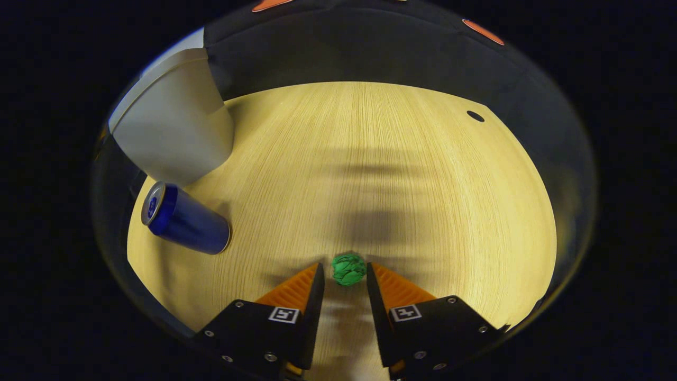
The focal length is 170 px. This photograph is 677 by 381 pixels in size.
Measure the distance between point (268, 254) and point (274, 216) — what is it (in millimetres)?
51

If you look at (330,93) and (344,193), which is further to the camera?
(330,93)

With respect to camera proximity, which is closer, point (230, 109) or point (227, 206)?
point (227, 206)

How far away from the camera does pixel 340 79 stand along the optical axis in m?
0.405

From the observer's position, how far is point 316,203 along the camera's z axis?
19.4 cm

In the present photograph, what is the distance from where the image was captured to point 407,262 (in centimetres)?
15.1

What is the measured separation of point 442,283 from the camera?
133mm

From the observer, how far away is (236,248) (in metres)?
0.171

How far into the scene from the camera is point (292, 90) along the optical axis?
1.297 feet

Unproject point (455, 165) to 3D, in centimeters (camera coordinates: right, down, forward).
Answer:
(17.2, -5.0, 20.7)

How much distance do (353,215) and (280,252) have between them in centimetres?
9.1

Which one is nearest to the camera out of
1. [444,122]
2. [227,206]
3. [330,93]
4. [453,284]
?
[453,284]

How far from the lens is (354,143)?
242 millimetres

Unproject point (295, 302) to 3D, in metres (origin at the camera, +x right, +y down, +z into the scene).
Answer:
(-0.023, 0.067, 0.074)

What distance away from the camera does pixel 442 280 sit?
13.6 centimetres

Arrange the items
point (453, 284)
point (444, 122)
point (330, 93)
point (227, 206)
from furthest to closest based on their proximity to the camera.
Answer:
point (330, 93) > point (444, 122) > point (227, 206) > point (453, 284)

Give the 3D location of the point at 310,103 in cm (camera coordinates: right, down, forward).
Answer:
(-6.3, -23.2, 33.0)

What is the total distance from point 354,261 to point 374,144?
0.606ft

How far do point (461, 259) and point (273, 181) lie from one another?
0.260 meters

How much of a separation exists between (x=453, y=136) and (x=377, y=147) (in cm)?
15.7

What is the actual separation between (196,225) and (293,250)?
0.108 metres

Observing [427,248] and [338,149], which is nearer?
[427,248]

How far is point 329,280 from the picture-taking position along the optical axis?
0.457 feet
